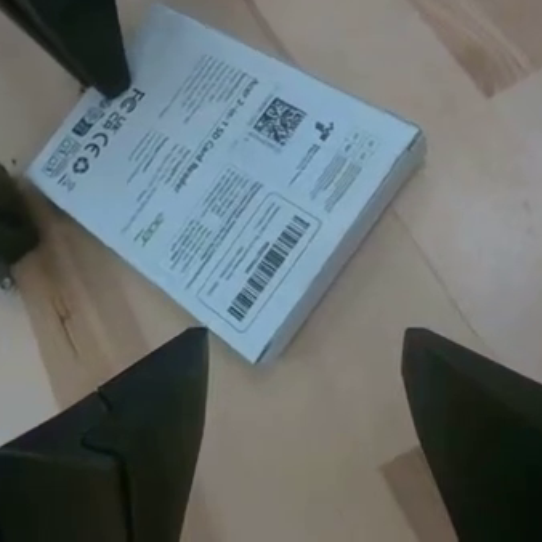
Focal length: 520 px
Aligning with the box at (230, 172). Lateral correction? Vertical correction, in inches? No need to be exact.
left: 1, then up: 1
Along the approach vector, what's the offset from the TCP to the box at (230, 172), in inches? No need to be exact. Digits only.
3
